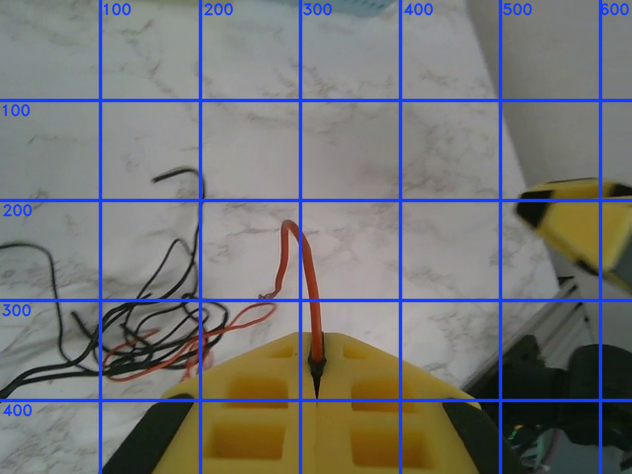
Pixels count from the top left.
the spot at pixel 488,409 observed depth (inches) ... 16.6
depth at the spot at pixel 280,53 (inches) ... 14.1
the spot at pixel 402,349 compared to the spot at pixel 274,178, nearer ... spot at pixel 274,178
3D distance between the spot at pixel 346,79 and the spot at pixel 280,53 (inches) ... 3.2
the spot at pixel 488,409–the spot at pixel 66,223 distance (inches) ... 17.2
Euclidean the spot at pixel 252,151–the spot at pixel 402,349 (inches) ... 9.2
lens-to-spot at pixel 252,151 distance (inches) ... 12.5
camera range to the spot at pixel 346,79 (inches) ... 16.0
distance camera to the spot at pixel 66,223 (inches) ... 9.0
